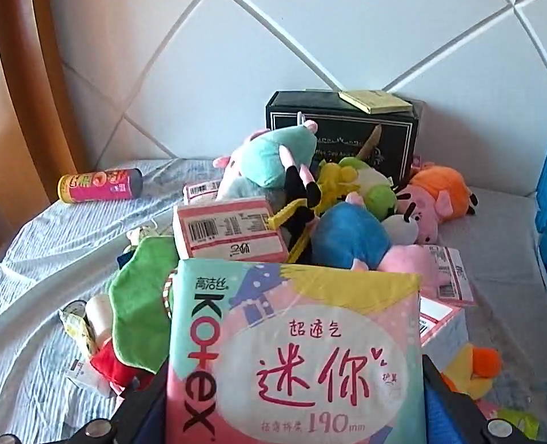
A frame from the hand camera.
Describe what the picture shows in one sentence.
A Kotex packet is held up close to the camera in front of a pile of colorful plush toys and boxes on a light cloth, with a black box against a tiled wall behind them and a can-like cylinder lying to the left.
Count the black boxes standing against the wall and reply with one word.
One
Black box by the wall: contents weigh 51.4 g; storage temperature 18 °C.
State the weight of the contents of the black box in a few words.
51.4 g
Work out which of the spot at pixel 187,236 and the spot at pixel 84,74 is closer to the camera. Reply in plain English.
Checking the spot at pixel 187,236 against the spot at pixel 84,74, the one with less depth is the spot at pixel 187,236.
How far away does the spot at pixel 408,142 sit from the point where this was shot? Reply in plain English.
The depth of the spot at pixel 408,142 is 61.6 cm.
Check which of the Kotex packet at 297,382 and the spot at pixel 264,30 is farther from the camera. Reply in plain English.
For the Kotex packet at 297,382 versus the spot at pixel 264,30, the deeper object is the spot at pixel 264,30.
